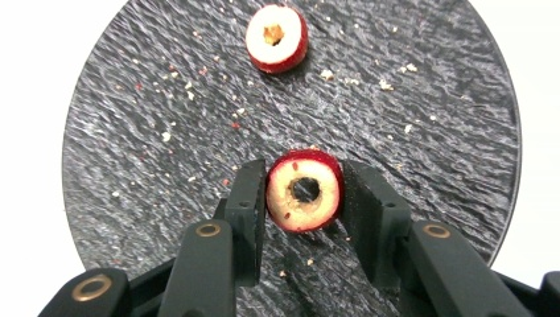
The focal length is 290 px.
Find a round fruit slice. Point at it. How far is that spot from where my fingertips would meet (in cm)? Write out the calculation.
Where the fingertips would meet: pixel (301, 180), depth ≈ 11.2 cm
Round fruit slice: pixel (297, 167), depth ≈ 9.7 cm
Ahead = object depth - fingertip depth = 9.7 - 11.2 = -1.5 cm
Right of the fingertips ≈ -0.3 cm
Down from the fingertips ≈ -0.6 cm
Straight-line distance = sqrt(ahead^2 + right^2 + down^2) = sqrt((-1.5)^2 + (-0.3)^2 + (-0.6)^2) = 1.6 cm
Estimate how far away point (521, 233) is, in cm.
12.2
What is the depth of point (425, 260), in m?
0.057
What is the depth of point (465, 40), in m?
0.116
